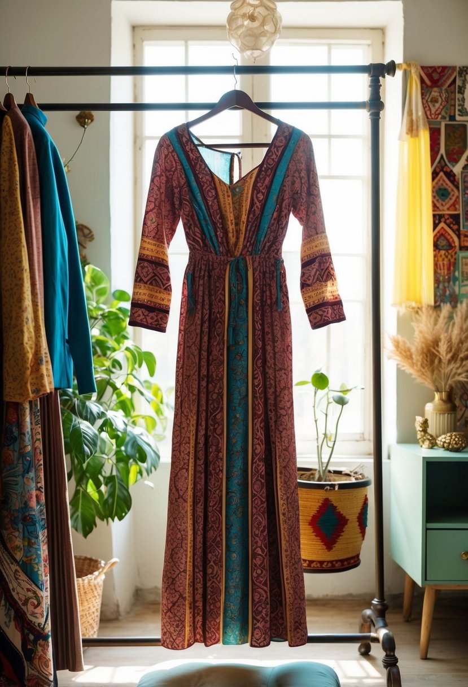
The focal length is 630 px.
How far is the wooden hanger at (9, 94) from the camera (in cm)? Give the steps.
Endpoints: (7, 66), (7, 109)
Actual size ≈ 11.0 cm
Size in the image = 109 − 66 = 43 px
Depth = focal length × actual size ÷ size in the image = 630 × 11.0 ÷ 43 = 161.2 cm
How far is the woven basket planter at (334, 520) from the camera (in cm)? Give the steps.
Endpoints: (334, 470), (334, 572)
Actual size ≈ 36.0 cm
Size in the image = 572 − 470 = 102 px
Depth = focal length × actual size ÷ size in the image = 630 × 36.0 ÷ 102 = 222.4 cm
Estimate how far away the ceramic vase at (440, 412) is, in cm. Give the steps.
Endpoints: (436, 392), (436, 438)
Actual size ≈ 17.8 cm
Size in the image = 438 − 392 = 46 px
Depth = focal length × actual size ÷ size in the image = 630 × 17.8 ÷ 46 = 243.8 cm
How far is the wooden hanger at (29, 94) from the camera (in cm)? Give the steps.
Endpoints: (26, 66), (35, 107)
Actual size ≈ 11.1 cm
Size in the image = √((35 − 26)² + (107 − 66)²) = 42 px
Depth = focal length × actual size ÷ size in the image = 630 × 11.1 ÷ 42 = 166.5 cm
